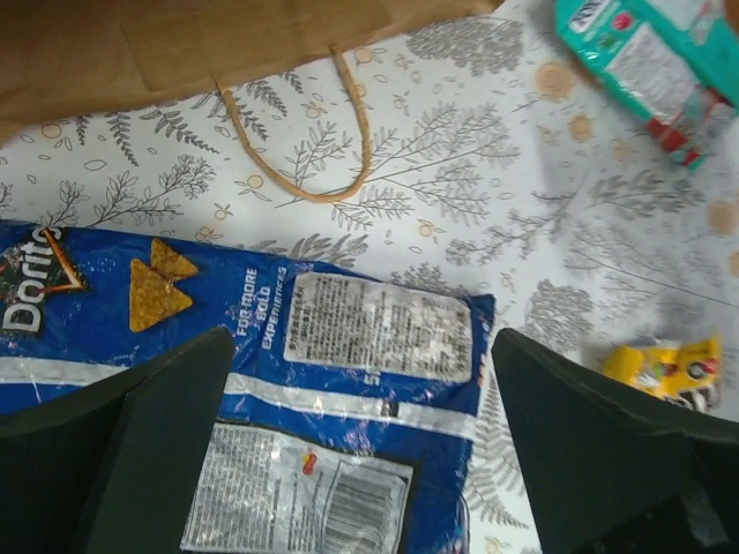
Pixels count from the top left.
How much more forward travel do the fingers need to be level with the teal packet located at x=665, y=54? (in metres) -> 0.249 m
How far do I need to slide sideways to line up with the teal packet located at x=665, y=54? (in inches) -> right by 8.5 in
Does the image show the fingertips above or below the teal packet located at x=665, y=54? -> below
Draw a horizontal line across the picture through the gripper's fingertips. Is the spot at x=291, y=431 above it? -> no
